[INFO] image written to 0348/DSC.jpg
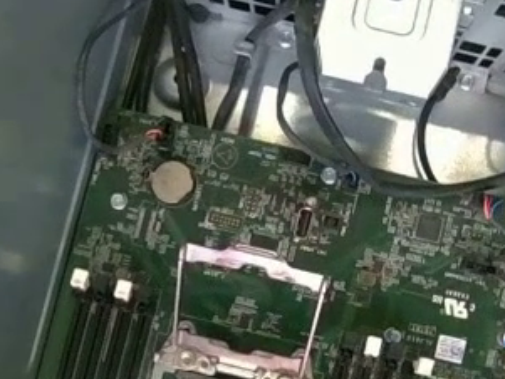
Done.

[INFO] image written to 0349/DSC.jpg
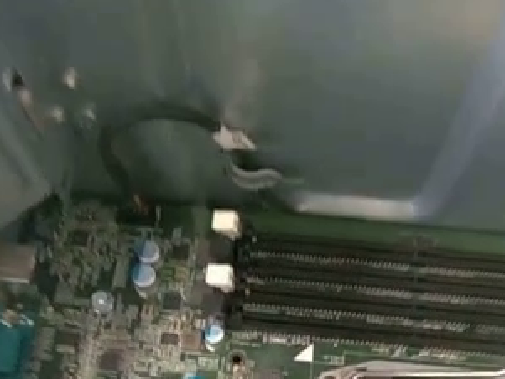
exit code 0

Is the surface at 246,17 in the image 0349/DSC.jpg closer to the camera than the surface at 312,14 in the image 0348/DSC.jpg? yes
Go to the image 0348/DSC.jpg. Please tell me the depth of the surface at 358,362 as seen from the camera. 11.6 in
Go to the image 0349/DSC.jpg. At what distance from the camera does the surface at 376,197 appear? 9.5 in
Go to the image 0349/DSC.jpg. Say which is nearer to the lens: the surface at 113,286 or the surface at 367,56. the surface at 367,56
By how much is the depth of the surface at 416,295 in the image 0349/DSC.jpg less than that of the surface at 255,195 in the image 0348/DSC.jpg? 3.4 in
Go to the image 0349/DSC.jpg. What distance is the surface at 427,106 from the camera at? 7.5 in
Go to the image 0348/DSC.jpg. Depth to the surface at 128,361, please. 12.1 in
